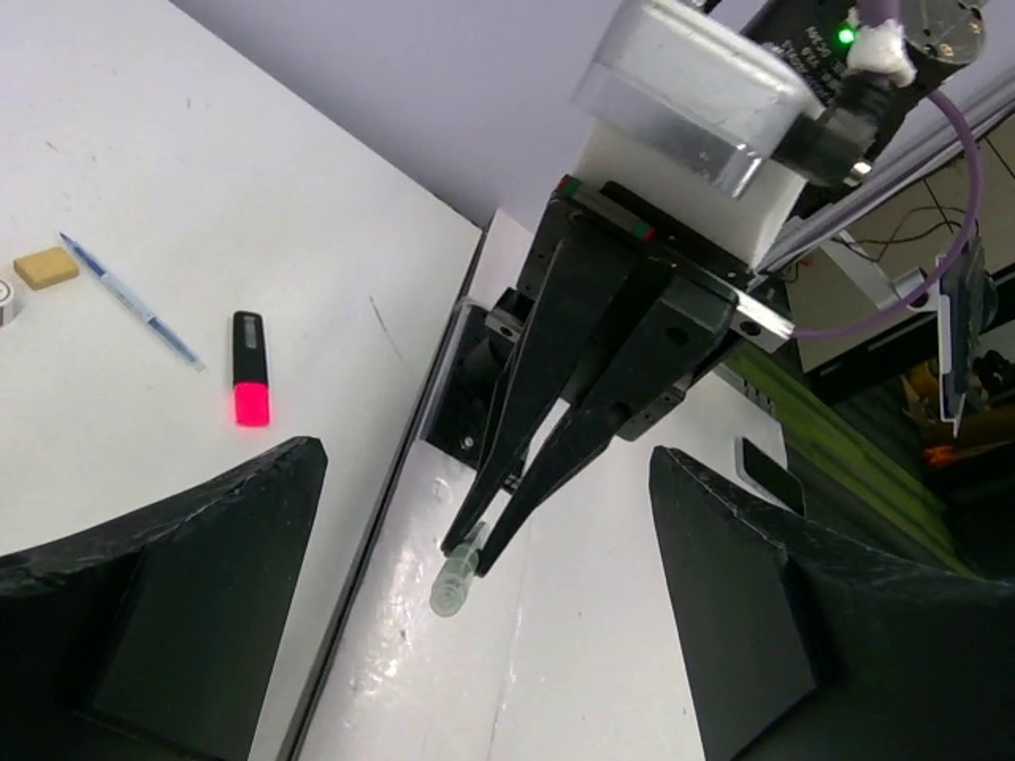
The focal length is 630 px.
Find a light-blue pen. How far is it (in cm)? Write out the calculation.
Pixel: (107, 278)
Edges: (60, 234), (203, 369)
Size in the image = √((203 - 60)² + (369 - 234)²) = 197 px
Physical size ≈ 14.8 cm
Distance = focal length · physical size / size in the image = 630 · 14.8 / 197 = 47.3 cm
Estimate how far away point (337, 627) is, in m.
0.464
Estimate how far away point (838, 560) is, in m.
0.077
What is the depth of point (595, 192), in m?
0.177
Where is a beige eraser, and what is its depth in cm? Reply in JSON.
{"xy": [48, 268], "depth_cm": 44.7}
